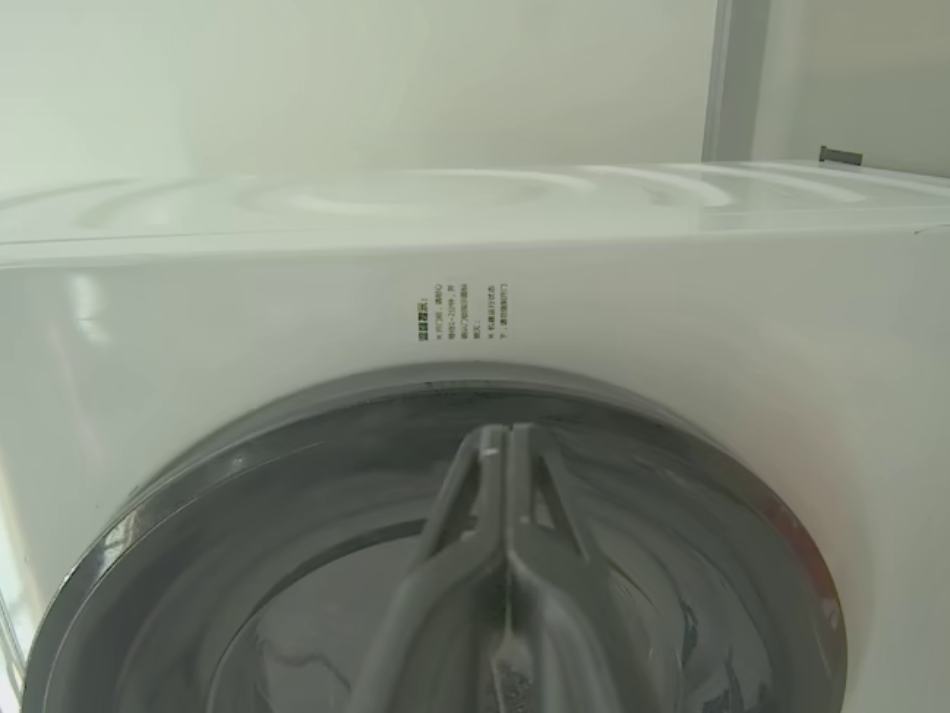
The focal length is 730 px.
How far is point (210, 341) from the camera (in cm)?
36.7
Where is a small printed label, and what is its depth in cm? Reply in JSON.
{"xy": [461, 312], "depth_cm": 37.9}
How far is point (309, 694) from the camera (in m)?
0.468
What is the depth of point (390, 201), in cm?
48.9
